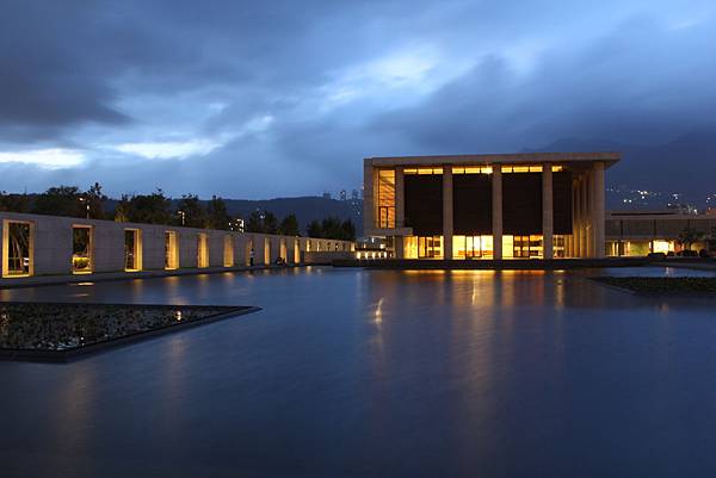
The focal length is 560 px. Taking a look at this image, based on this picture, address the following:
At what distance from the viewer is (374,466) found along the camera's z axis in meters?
4.49

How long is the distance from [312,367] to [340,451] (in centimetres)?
335

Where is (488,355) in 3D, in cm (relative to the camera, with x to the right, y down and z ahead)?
(207, 185, 892)

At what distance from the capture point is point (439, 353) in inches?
361

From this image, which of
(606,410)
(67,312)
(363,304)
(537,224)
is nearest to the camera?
(606,410)

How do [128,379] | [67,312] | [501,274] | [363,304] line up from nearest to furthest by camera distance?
[128,379], [67,312], [363,304], [501,274]

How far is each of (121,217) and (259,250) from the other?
20.0 meters

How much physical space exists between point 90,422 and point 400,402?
321cm

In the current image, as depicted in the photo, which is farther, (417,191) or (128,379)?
(417,191)

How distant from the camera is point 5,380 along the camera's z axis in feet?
24.1

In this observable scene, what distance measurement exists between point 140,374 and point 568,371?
587cm

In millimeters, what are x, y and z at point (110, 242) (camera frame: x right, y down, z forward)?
(-17439, 252, 39625)

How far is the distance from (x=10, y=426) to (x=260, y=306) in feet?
37.4

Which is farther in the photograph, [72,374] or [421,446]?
[72,374]

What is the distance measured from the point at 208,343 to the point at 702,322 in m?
10.7

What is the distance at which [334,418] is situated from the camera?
5.70 meters

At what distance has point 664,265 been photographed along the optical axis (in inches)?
2079

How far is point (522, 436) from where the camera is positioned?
5.15m

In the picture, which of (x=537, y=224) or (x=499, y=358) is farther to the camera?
(x=537, y=224)

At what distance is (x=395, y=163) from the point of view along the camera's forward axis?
6131 cm

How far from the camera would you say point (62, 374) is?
768cm

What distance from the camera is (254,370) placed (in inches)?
315

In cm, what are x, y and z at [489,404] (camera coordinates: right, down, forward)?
(145, 182, 618)
